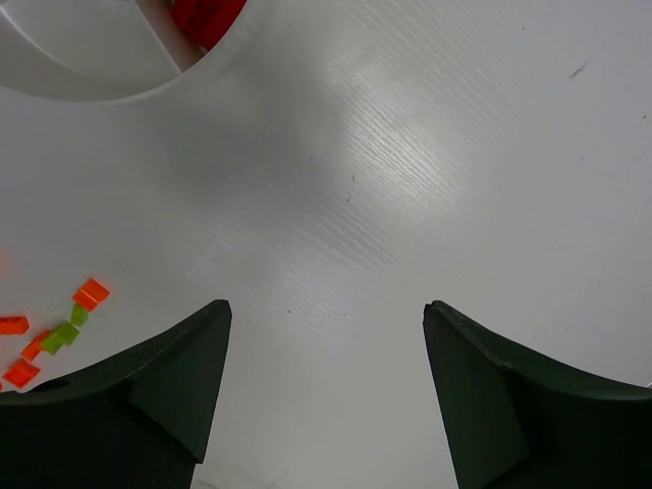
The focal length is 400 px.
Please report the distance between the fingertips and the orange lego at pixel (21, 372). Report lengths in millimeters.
276 millimeters
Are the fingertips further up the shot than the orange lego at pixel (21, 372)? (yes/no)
yes
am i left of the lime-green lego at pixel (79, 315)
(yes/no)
no
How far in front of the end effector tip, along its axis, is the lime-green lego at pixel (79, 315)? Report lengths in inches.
2.6 inches
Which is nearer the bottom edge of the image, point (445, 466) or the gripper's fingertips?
point (445, 466)
